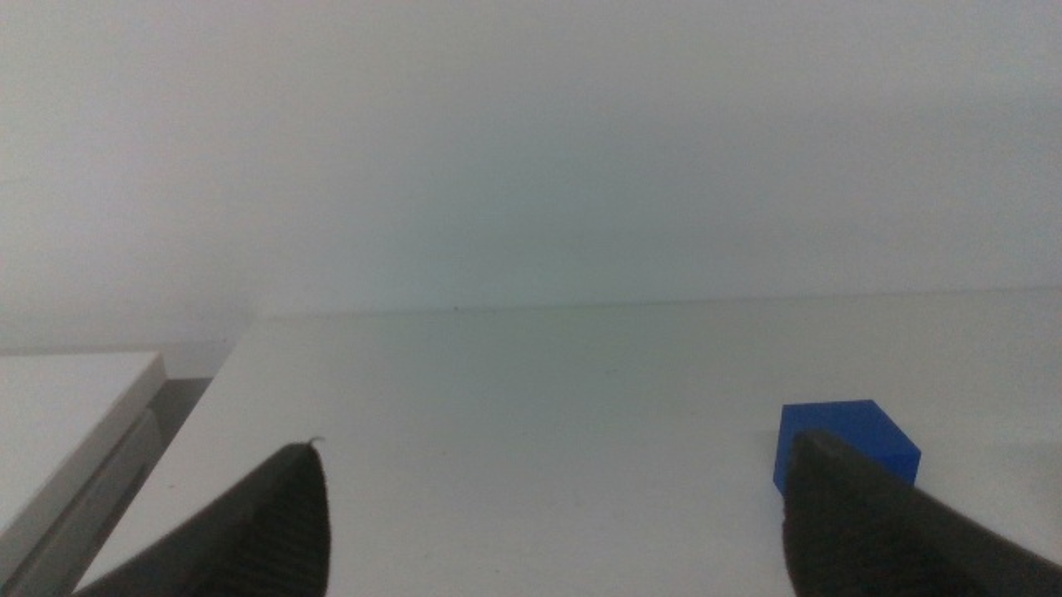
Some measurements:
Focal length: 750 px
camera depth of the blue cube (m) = 0.391
